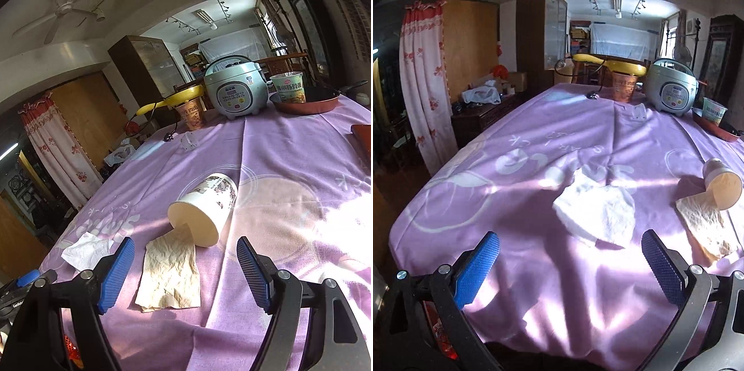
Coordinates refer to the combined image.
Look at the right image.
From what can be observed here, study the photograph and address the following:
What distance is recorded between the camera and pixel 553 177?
0.840ft

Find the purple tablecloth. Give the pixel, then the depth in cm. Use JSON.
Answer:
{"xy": [542, 148], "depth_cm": 31.8}

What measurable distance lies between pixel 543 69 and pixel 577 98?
1.89m

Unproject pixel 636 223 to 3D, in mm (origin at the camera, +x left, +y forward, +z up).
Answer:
(-95, 197, -48)

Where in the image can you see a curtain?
[425, 94]

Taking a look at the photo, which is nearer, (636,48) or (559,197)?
(559,197)

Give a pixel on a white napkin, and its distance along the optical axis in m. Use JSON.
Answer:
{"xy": [596, 211], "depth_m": 0.182}

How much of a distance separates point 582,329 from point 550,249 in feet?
0.29

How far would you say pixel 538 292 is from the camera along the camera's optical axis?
12.9 centimetres

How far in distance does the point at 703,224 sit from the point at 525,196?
25.4 cm

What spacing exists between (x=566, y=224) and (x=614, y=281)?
71mm

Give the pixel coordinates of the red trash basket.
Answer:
[442, 339]

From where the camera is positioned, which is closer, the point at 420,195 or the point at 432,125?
the point at 420,195

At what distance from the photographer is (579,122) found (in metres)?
0.41

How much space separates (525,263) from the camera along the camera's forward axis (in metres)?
0.15

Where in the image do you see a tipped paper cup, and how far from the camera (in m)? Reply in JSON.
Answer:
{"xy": [721, 183], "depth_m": 0.180}

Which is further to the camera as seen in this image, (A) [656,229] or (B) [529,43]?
(B) [529,43]

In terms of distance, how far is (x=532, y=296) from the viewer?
0.13 metres

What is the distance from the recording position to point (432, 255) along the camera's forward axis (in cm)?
14.4

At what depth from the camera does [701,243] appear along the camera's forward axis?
16.1cm

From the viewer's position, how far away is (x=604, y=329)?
9.8 cm

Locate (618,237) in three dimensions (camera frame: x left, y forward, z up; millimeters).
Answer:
(-64, 175, -56)

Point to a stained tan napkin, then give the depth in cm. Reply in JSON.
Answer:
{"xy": [704, 225], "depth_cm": 17.8}
